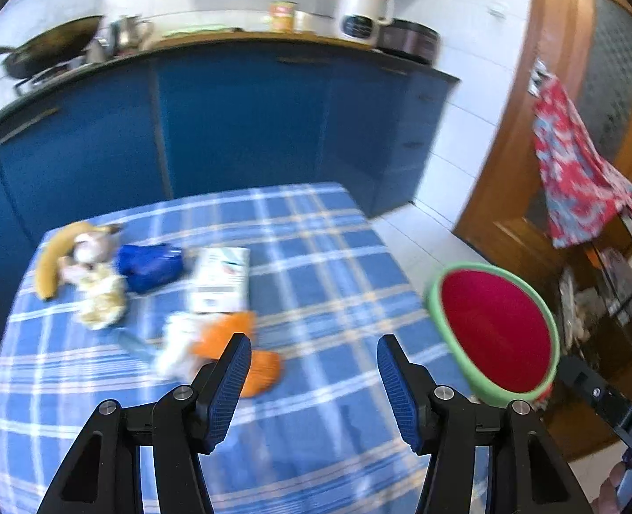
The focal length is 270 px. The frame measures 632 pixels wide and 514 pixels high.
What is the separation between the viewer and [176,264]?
265mm

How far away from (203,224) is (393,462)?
0.351 m

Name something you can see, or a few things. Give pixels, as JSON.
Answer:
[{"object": "red floral cloth", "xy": [580, 183]}, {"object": "yellow tin", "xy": [283, 10]}, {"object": "dark rice cooker", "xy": [408, 39]}, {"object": "white electric kettle", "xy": [360, 10]}, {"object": "black wok", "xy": [43, 56]}, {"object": "wooden door", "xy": [588, 112]}]

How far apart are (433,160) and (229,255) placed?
1342mm

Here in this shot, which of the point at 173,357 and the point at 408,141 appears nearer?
the point at 173,357

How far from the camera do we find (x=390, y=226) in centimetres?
132.7

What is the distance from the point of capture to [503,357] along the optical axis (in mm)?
401

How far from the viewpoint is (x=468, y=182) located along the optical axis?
1.189 m

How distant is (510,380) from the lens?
0.360m

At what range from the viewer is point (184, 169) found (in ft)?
1.877

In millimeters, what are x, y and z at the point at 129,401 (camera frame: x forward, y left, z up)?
(174, 166, -125)

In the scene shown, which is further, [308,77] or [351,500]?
[308,77]

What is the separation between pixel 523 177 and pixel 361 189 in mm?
759

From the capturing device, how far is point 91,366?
186 mm

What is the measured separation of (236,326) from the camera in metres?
0.203

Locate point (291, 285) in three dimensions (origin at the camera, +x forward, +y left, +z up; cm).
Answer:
(29.2, 2.7, -3.1)

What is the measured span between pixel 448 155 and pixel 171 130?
1252 millimetres

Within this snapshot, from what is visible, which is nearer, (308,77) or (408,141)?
(308,77)
